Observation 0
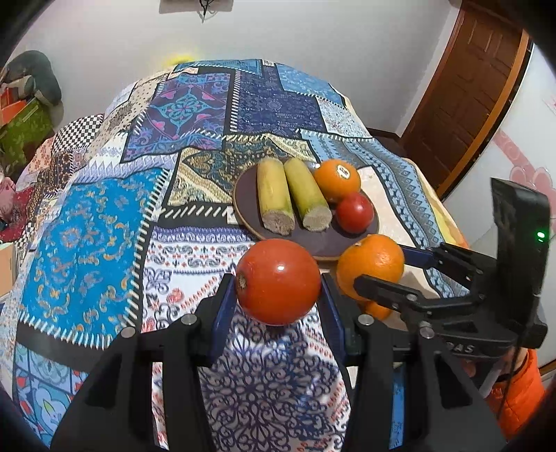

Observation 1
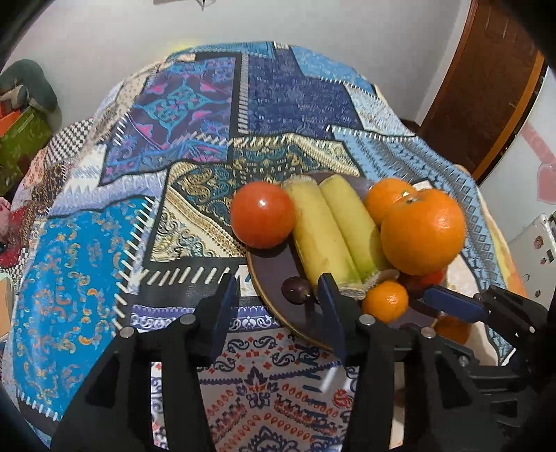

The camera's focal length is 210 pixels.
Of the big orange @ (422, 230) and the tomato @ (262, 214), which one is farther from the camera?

tomato

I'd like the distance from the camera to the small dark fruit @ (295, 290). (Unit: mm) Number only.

135

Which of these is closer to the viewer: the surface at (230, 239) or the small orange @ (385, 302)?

small orange @ (385, 302)

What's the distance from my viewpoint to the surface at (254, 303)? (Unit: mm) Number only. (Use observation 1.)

143

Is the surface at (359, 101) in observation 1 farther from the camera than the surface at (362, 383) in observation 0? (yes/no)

Yes

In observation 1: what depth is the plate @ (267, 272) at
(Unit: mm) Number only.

148

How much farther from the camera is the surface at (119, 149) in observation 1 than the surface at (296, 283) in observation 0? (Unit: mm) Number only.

133

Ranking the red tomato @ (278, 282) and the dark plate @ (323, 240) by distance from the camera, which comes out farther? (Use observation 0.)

dark plate

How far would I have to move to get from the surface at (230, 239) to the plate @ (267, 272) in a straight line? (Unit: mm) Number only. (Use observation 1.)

44

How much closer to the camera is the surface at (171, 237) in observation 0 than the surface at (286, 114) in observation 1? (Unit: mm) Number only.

86

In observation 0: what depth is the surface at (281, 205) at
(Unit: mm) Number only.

221

